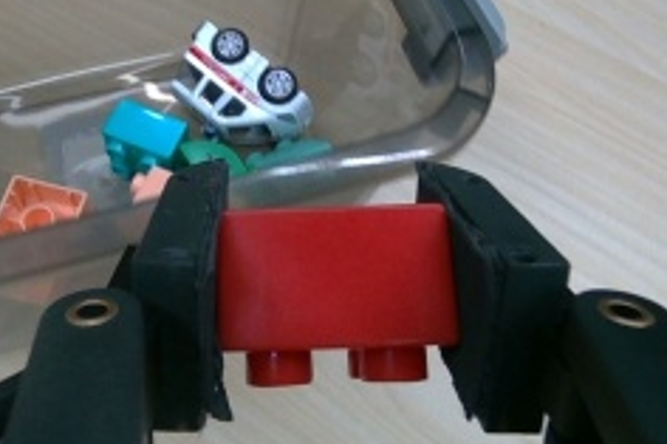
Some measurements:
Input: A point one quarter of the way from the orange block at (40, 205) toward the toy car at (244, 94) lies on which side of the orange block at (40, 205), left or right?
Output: right
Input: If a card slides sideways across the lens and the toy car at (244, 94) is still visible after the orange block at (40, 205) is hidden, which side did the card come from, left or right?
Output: left
